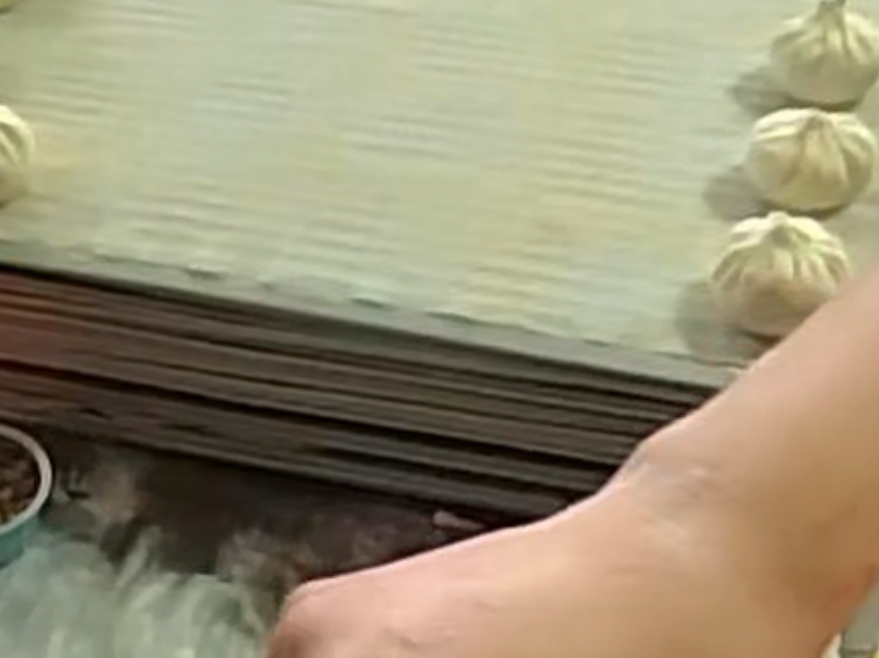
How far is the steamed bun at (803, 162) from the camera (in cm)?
76.2
